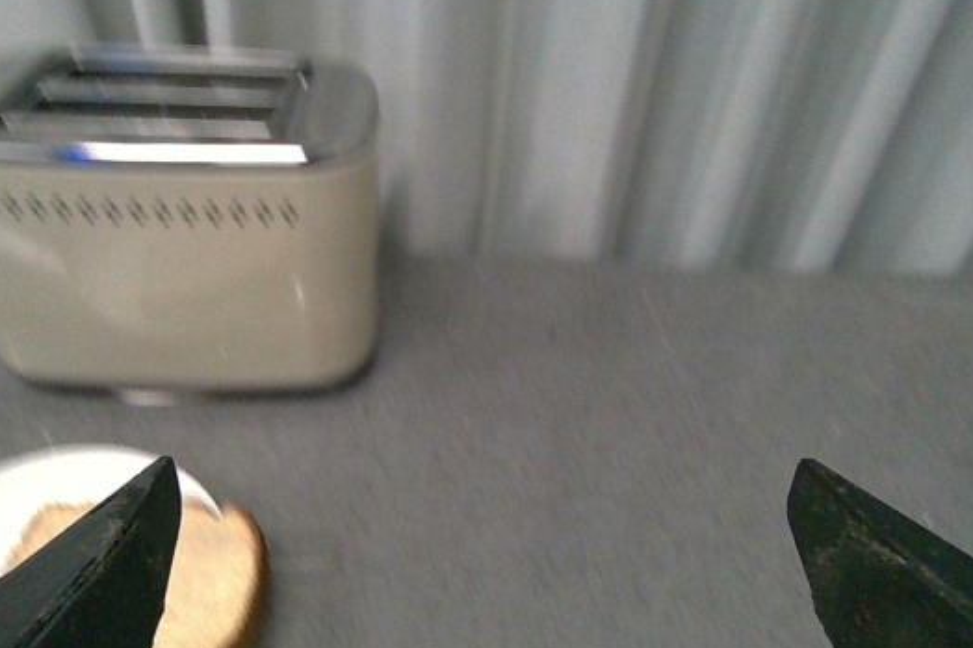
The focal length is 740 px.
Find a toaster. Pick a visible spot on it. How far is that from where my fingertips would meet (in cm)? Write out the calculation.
Where the fingertips would meet: at (467, 478), depth ≈ 10.0 cm
Toaster: at (162, 214), depth ≈ 39.0 cm
Forward = object depth − fingertip depth = 39.0 − 10.0 = 29.0 cm
Right of the fingertips ≈ -13.8 cm
Down from the fingertips ≈ -7.4 cm
Total distance = √(forward² + right² + down²) = √(29.0² + (-13.8)² + (-7.4)²) = 33.0 cm
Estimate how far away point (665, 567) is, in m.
0.396
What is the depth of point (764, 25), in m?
0.530
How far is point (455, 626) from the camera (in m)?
0.365
